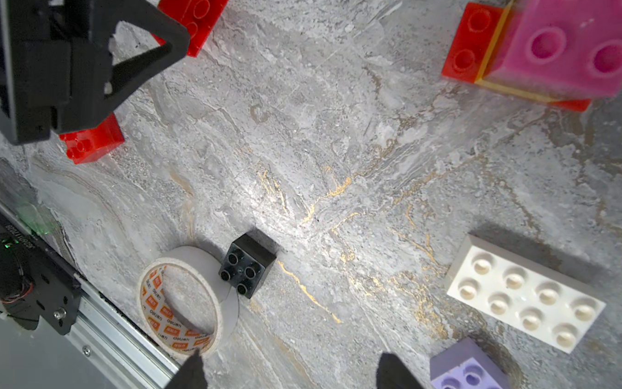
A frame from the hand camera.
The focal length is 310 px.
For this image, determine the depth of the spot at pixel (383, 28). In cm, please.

18.1 centimetres

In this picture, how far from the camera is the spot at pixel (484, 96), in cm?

17.3 centimetres

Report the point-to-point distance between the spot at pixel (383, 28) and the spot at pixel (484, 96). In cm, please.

6.6 centimetres

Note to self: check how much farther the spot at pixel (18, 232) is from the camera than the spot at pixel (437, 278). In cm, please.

13.5 centimetres

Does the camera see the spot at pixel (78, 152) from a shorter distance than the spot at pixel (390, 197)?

no

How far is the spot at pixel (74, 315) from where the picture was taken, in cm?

33.2 centimetres

